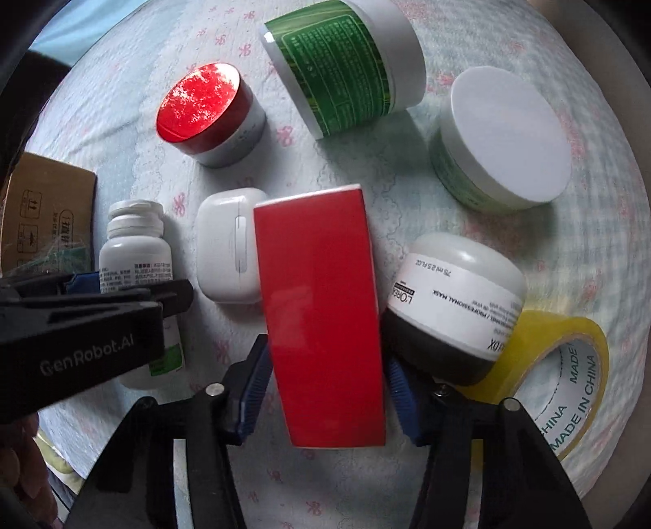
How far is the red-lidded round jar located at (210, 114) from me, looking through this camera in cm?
Estimated at 8.6 centimetres.
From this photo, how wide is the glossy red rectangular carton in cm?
Somewhere near 4.4 centimetres.
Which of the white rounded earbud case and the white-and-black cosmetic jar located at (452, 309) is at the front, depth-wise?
The white-and-black cosmetic jar, it seems.
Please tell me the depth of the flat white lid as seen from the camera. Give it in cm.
About 6.7 centimetres.
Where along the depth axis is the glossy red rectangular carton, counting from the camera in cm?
Somewhere near 9.2 centimetres.
